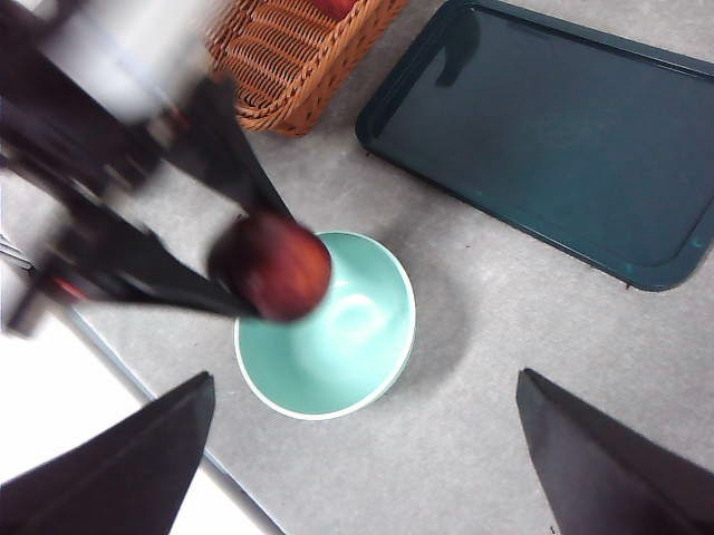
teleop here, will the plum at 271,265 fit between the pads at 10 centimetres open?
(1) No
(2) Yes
(2)
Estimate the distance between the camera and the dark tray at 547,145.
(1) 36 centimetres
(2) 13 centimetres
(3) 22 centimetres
(1)
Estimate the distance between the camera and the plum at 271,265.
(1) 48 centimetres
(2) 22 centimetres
(2)
